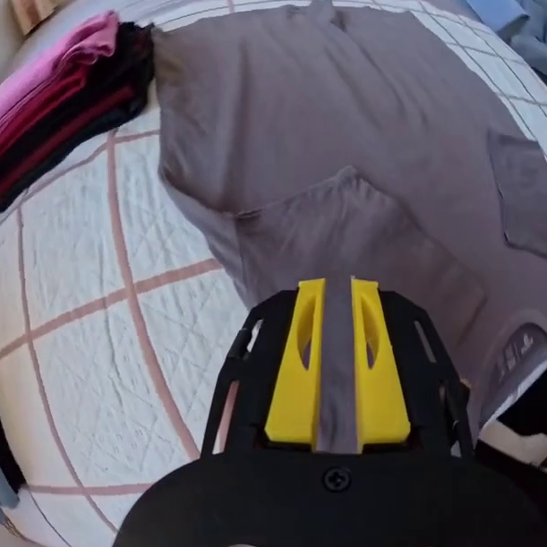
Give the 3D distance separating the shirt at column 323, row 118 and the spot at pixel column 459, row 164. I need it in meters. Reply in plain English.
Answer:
Measured point to point, the shirt at column 323, row 118 and the spot at pixel column 459, row 164 are 0.221m apart.
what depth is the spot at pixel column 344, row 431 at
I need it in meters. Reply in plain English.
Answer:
The photo places the spot at pixel column 344, row 431 at a depth of 0.227m.
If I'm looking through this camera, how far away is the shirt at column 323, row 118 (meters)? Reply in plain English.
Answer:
The range from the camera to the shirt at column 323, row 118 is 0.312m.
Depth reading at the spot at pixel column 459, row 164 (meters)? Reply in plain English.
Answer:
The camera's distance to the spot at pixel column 459, row 164 comes out to 0.296m.
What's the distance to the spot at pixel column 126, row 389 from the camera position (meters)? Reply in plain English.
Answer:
From where the picture was taken, the spot at pixel column 126, row 389 is about 0.245m away.
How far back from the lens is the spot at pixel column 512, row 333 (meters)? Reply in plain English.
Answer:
Relative to the camera, the spot at pixel column 512, row 333 sits at a depth of 0.234m.
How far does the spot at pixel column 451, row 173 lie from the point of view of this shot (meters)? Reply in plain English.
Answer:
From the viewpoint of this photo, the spot at pixel column 451, row 173 is 0.292m away.
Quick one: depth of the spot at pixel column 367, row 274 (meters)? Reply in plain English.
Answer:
The estimated depth of the spot at pixel column 367, row 274 from the camera is 0.260m.
